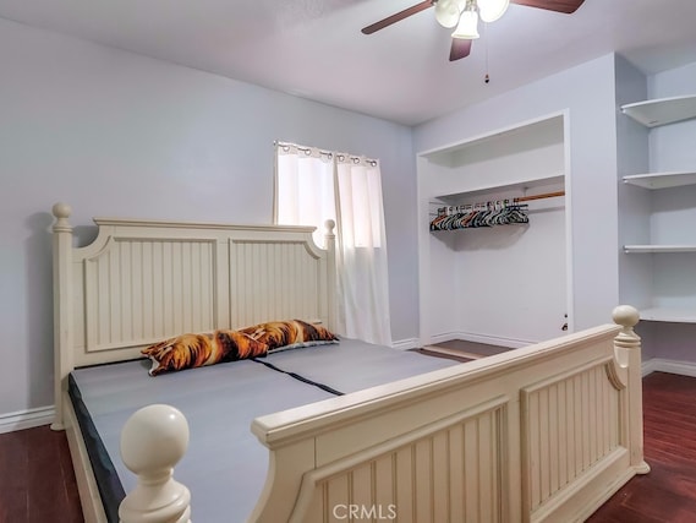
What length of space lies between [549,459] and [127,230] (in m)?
2.46

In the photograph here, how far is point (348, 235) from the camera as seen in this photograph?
3.63 m

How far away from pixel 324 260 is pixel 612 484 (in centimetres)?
227

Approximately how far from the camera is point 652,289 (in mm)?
3330

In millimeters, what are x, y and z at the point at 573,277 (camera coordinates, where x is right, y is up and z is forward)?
(1719, -121, 3096)

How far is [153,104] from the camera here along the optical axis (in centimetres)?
265

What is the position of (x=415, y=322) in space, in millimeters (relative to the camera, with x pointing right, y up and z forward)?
(712, -652, 4243)

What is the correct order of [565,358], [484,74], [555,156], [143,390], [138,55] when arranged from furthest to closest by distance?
[555,156] > [484,74] > [138,55] > [143,390] > [565,358]

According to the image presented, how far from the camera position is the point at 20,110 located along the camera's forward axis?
221 centimetres

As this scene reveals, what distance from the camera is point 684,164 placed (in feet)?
10.3

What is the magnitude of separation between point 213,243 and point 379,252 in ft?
5.55

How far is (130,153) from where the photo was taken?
256cm

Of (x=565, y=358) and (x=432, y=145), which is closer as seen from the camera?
(x=565, y=358)

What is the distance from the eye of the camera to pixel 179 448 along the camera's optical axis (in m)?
0.58

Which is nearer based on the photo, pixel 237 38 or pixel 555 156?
pixel 237 38

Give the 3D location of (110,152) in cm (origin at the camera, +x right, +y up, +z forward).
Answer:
(-153, 70, 249)

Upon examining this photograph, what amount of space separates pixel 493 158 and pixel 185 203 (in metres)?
3.13

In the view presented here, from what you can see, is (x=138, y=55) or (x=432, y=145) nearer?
(x=138, y=55)

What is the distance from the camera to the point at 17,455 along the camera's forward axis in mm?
1883

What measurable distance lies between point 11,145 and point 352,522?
2.66 m

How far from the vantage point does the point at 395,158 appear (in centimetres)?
416

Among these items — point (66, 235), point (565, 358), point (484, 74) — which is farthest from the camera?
point (484, 74)

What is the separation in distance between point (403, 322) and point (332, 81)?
2401mm
